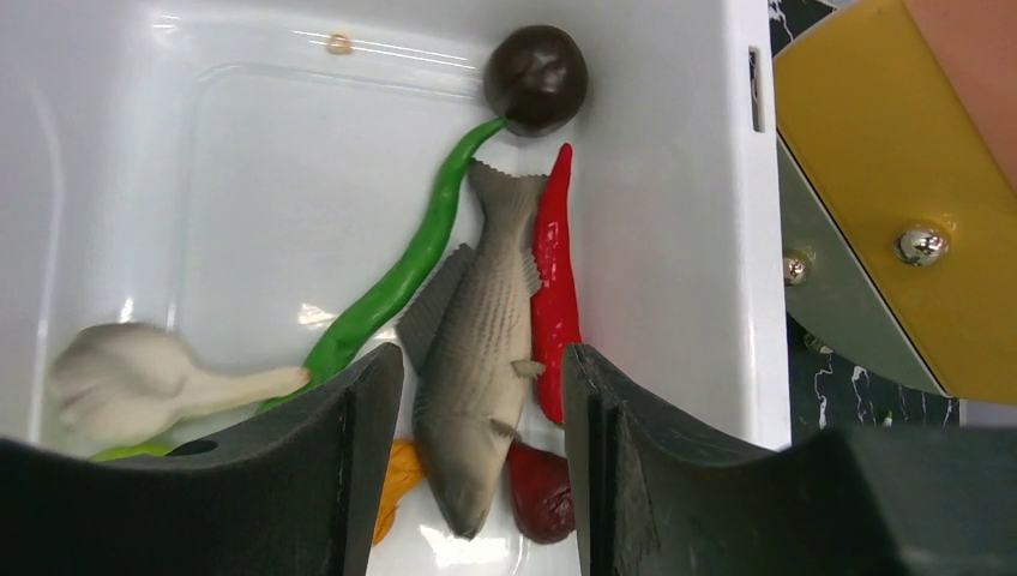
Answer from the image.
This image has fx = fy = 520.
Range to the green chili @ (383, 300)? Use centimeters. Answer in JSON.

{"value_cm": 28.7}

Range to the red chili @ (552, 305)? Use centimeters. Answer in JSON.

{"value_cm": 31.2}

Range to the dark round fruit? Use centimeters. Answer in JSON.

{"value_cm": 29.3}

